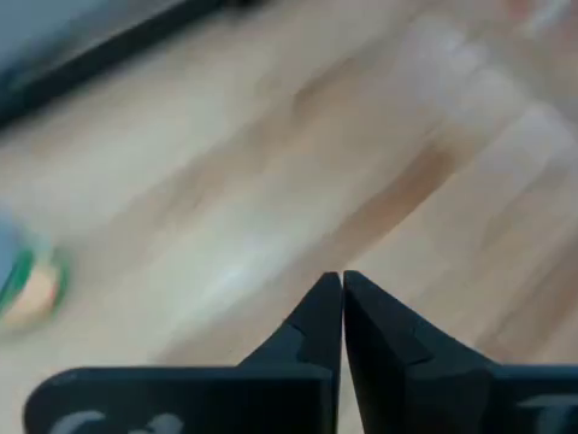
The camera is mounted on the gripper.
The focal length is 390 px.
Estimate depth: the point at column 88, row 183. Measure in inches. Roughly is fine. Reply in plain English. The point at column 88, row 183 sits about 11 in away.
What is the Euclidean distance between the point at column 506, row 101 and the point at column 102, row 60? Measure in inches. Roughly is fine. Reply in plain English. 13 in
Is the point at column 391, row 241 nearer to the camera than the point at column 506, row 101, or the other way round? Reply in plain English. The point at column 391, row 241, by the look of it.
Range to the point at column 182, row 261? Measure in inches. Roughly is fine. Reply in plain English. 10 in, roughly.
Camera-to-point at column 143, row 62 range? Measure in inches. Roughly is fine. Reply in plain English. Approximately 12 in.
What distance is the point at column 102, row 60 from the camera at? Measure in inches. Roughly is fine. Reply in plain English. 12 in or so.
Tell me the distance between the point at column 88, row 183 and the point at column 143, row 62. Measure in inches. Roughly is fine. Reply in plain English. It's about 4 in.
